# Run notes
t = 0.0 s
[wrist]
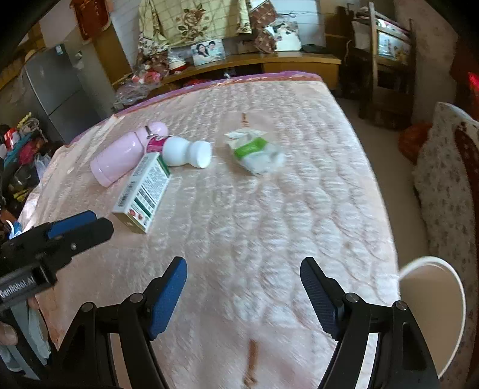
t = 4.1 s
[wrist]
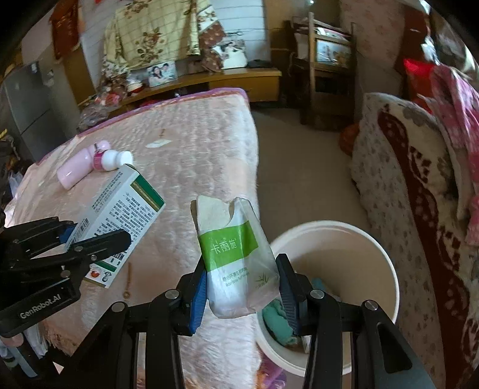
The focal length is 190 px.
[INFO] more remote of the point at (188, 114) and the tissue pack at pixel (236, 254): The point at (188, 114).
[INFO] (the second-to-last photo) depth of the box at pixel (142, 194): 8 in.
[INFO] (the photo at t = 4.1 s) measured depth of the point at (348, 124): 46 in.
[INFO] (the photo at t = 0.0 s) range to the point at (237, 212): 8 in.
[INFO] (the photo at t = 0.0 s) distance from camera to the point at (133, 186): 8 in.
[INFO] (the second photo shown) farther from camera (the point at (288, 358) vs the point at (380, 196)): The point at (380, 196).
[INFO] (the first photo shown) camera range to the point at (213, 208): 9 in.
